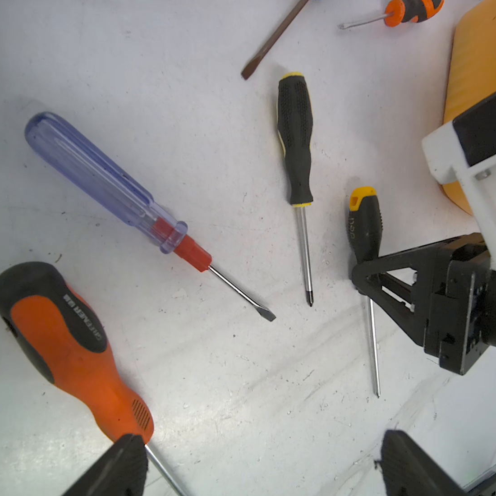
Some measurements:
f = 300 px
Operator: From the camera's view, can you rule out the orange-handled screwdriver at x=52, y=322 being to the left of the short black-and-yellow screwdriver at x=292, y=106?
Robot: No.
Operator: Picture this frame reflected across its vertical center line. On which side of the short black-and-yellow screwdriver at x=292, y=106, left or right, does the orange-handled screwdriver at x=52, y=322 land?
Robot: Right.
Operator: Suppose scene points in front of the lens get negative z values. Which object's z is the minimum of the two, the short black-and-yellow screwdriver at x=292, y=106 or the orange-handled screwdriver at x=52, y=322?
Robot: The short black-and-yellow screwdriver.
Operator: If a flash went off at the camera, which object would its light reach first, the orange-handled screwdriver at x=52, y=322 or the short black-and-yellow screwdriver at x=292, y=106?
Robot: The orange-handled screwdriver.
